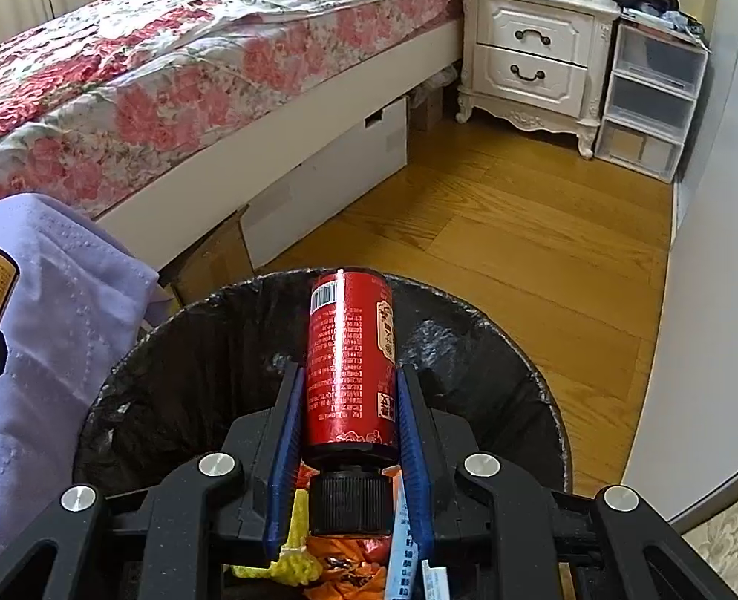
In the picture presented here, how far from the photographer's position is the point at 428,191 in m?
1.331

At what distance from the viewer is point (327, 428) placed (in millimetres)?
101

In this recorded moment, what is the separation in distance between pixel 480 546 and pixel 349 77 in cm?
112.2

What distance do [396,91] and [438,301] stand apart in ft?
3.675

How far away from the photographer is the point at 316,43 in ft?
2.851

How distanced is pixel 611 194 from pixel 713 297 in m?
0.814

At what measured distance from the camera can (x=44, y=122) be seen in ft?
1.588

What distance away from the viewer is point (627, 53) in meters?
1.163

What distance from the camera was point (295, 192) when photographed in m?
1.085

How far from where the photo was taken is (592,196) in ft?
4.260

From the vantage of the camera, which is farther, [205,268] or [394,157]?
[394,157]

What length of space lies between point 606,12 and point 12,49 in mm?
1884

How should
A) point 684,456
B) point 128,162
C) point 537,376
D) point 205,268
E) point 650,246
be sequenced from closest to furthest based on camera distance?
point 537,376
point 684,456
point 128,162
point 205,268
point 650,246

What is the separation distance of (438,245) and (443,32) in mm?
759

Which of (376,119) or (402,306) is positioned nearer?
(402,306)

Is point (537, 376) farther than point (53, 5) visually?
No

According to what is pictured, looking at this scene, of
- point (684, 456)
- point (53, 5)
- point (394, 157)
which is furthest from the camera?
point (53, 5)

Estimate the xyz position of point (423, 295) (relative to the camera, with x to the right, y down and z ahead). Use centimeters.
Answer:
(3.5, -0.3, 29.5)

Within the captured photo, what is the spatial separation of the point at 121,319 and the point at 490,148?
1442 mm

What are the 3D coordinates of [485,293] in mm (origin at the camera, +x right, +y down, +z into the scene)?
(271, -13, 1047)

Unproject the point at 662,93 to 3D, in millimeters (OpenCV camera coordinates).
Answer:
(991, -661, 1183)

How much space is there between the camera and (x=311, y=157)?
106.8 centimetres

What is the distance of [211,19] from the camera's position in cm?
68.9
